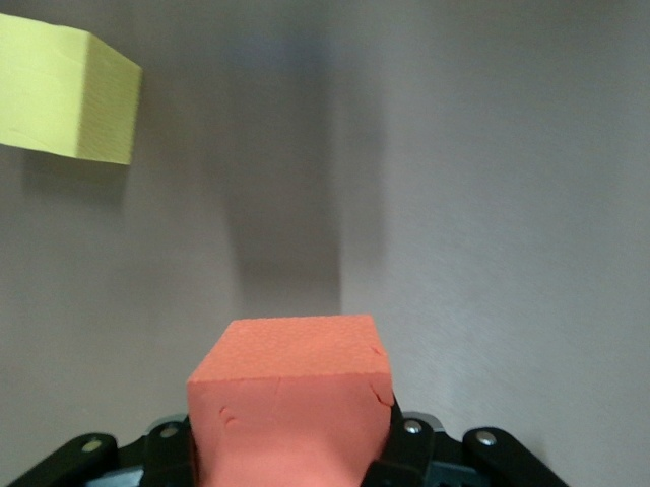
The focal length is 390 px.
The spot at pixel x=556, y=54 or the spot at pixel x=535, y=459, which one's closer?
the spot at pixel x=535, y=459

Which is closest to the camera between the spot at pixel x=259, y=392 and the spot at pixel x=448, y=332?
the spot at pixel x=259, y=392

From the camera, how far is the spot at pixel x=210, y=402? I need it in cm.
about 10.9cm

